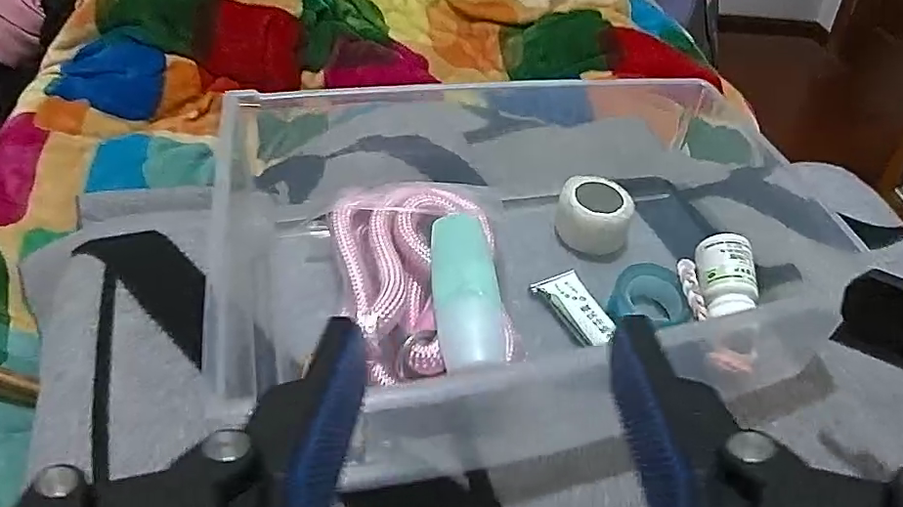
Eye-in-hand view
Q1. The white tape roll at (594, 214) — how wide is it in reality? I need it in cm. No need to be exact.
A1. Around 4 cm across.

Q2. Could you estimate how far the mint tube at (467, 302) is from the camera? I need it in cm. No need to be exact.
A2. The mint tube at (467, 302) sits about 22 cm away.

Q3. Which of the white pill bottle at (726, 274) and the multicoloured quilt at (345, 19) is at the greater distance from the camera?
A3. The multicoloured quilt is further away.

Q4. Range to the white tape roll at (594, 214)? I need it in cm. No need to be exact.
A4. Somewhere near 29 cm.

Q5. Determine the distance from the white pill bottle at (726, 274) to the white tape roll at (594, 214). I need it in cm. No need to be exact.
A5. The distance is about 7 cm.

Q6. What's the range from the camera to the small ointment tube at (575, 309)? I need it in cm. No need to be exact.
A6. About 26 cm from the camera.

